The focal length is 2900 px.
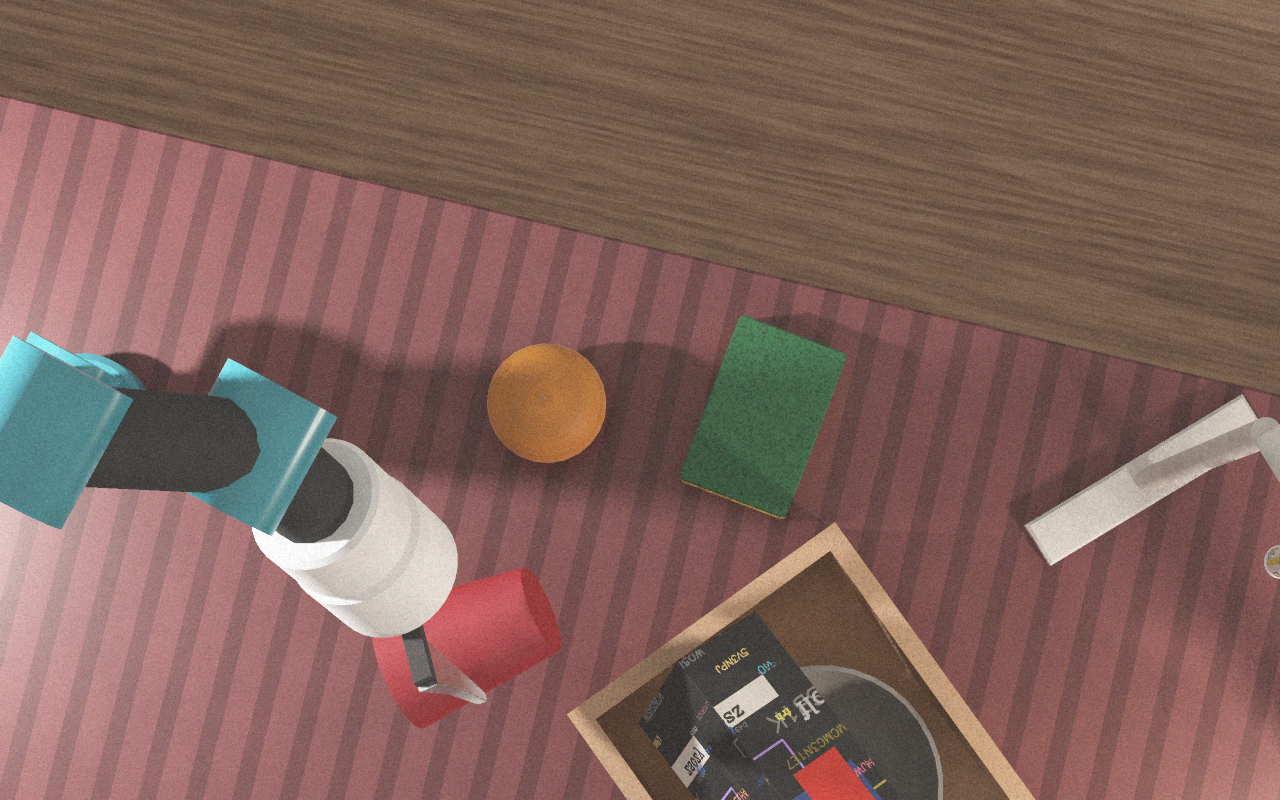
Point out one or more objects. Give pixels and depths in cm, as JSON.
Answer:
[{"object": "cup", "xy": [476, 640], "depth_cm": 162.5}]

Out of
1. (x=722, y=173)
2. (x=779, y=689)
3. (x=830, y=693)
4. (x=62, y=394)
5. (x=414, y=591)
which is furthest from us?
(x=722, y=173)

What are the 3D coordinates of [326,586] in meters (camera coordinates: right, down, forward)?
(-0.161, 0.096, 1.490)

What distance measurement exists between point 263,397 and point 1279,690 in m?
0.74

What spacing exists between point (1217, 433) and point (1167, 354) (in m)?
0.75

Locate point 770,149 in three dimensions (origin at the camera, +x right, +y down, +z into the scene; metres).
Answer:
(0.116, -0.223, 2.584)

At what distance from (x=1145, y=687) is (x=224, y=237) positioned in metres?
0.65

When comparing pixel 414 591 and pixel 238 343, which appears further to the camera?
pixel 238 343

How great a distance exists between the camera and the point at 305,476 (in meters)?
1.43

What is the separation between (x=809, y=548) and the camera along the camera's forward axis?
1.76 meters

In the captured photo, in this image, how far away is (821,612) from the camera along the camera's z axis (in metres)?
1.83

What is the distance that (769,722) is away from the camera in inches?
65.44

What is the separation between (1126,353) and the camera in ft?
8.40

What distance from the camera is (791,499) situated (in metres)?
1.81

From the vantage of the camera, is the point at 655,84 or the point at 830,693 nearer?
the point at 830,693

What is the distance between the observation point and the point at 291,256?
185.8 cm

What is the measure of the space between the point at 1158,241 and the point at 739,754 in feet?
3.45

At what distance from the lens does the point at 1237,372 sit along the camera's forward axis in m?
2.56
